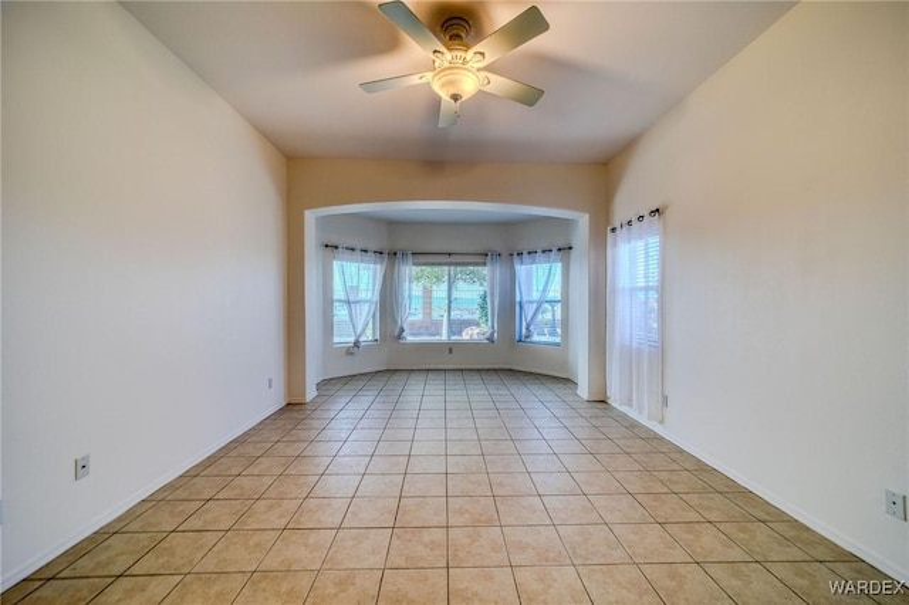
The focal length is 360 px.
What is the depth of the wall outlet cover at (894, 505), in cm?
156.9
